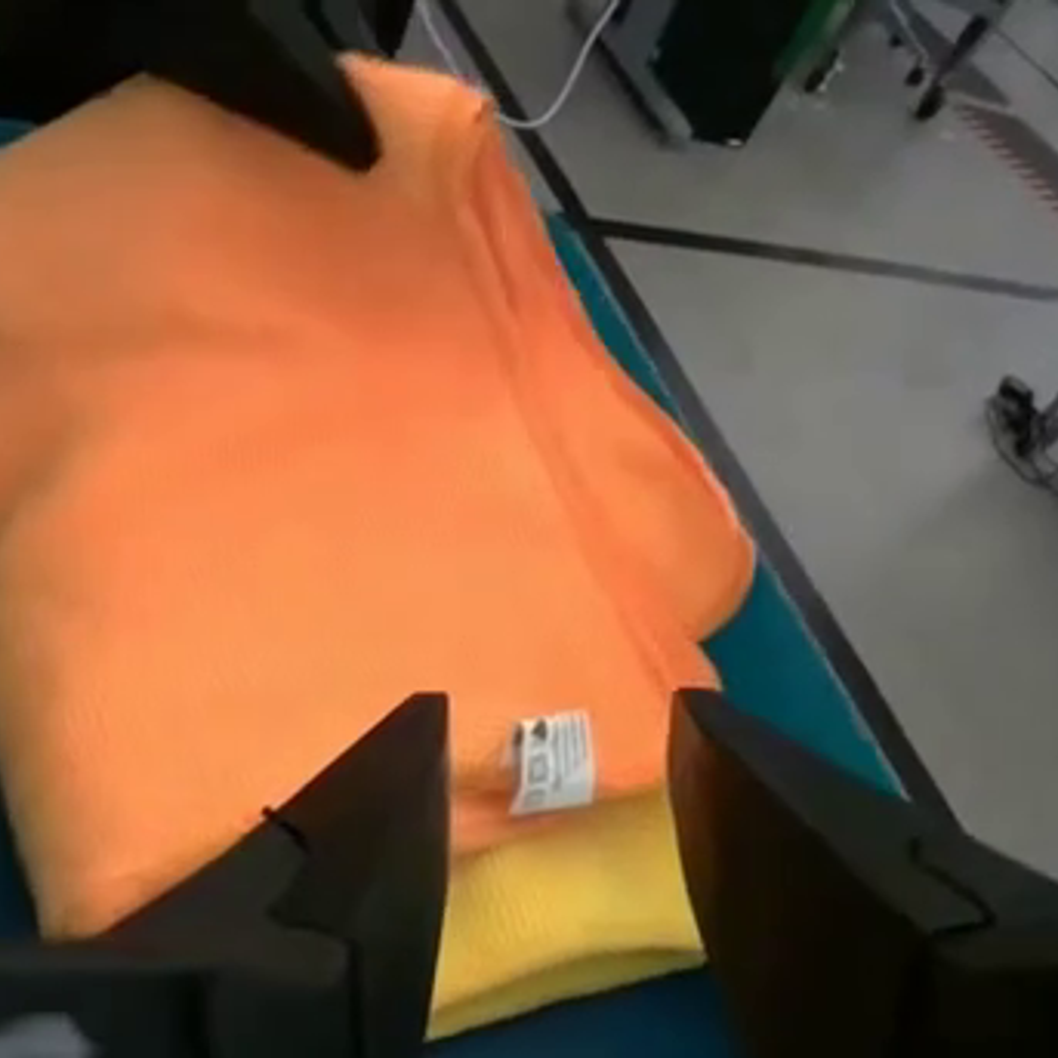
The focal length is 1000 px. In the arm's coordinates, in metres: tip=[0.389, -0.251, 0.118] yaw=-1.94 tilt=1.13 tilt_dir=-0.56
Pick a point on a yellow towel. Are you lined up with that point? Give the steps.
Yellow towel: pixel (559, 889)
Spot straight below the gripper: (292, 1036)
Offset right in the picture: about 0.047 m
Offset up in the picture: about 0.027 m
Picture right, in the arm's axes = (cos(yaw), sin(yaw)) = (cos(-1.94), sin(-1.94)) = (-0.361, -0.933)
Picture up, in the arm's axes = (-sin(yaw), cos(yaw)) = (0.933, -0.361)
Move = offset right * picture right + offset up * picture up = 0.047 * (-0.361, -0.933) + 0.027 * (0.933, -0.361) = (0.008, -0.054) m
Target = tip + move = (0.389, -0.251) + (0.008, -0.054) = (0.397, -0.305) m
Length of the move = sqrt(0.008^2 + (-0.054)^2) = 0.055 m
Lined up (within 0.02 m)? 0.055 >= 0.02, so no
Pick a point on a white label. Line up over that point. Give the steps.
White label: pixel (550, 754)
Spot straight below the gripper: (292, 1036)
Offset right in the picture: about 0.041 m
Offset up in the picture: about 0.051 m
Picture right, in the arm's axes = (cos(yaw), sin(yaw)) = (cos(-1.94), sin(-1.94)) = (-0.361, -0.933)
Picture up, in the arm's axes = (-sin(yaw), cos(yaw)) = (0.933, -0.361)
Move = offset right * picture right + offset up * picture up = 0.041 * (-0.361, -0.933) + 0.051 * (0.933, -0.361) = (0.033, -0.057) m
Target = tip + move = (0.389, -0.251) + (0.033, -0.057) = (0.422, -0.308) m
Length of the move = sqrt(0.033^2 + (-0.057)^2) = 0.066 m
Lined up already (within 0.02 m)? 0.066 >= 0.02, so no
